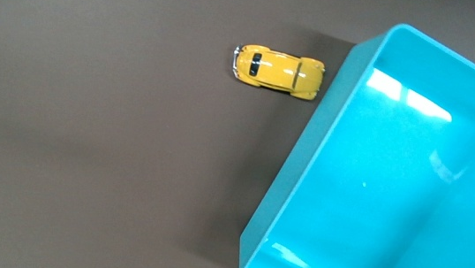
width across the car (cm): 4.3
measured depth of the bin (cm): 47.5
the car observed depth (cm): 39.2
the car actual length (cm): 10.8
